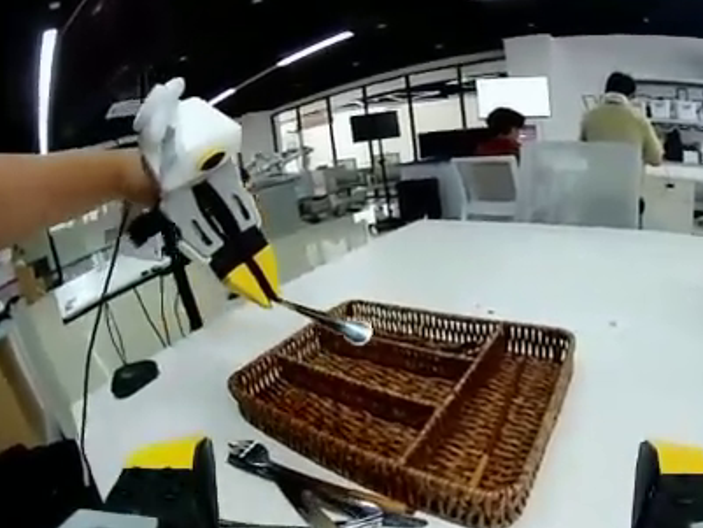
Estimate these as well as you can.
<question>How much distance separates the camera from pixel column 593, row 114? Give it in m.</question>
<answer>1.76 metres</answer>
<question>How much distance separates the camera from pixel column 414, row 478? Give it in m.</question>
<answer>0.25 metres</answer>
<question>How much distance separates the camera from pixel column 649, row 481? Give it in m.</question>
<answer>0.06 metres</answer>
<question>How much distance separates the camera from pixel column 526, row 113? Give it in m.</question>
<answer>2.81 metres</answer>
